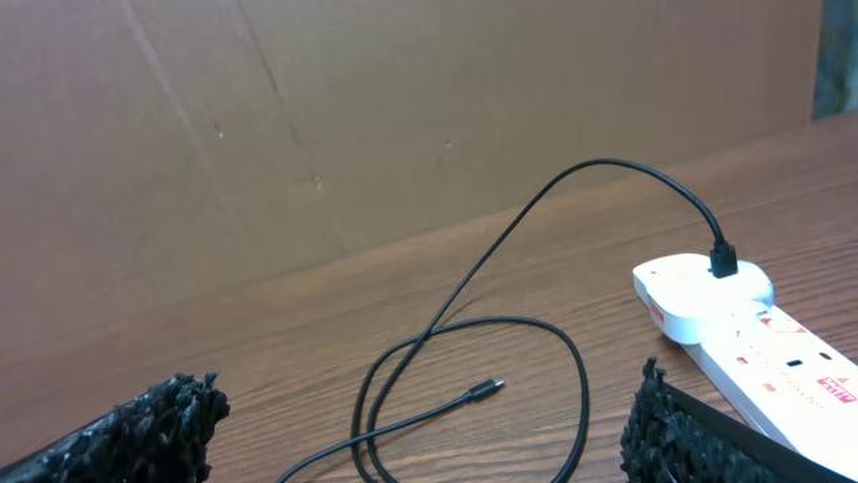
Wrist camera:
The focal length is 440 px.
The forward distance from the fingertips along the gripper's axis to the white socket strip at [751, 333] is 154 millimetres.
For the fingers to line up with the white socket strip at [751, 333], the hand should shift 207 millimetres right.
